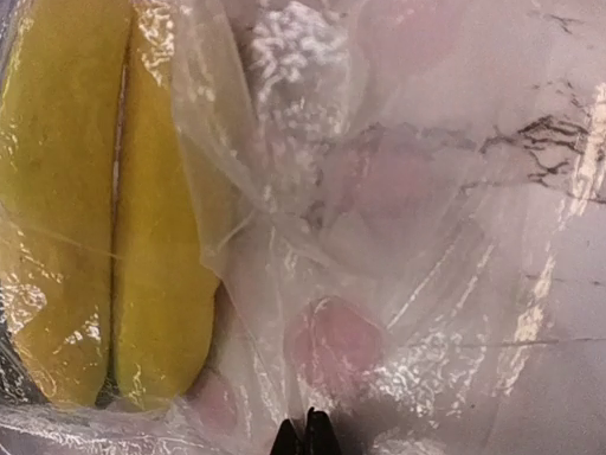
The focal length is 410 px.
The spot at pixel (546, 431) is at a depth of 2.4 in.
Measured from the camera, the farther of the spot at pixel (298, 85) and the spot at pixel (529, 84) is the spot at pixel (298, 85).
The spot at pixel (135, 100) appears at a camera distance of 4.0 in.
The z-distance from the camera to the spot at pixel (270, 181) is 4.5 in.
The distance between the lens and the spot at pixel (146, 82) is 4.0 in.
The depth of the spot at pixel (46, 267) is 3.5 in.
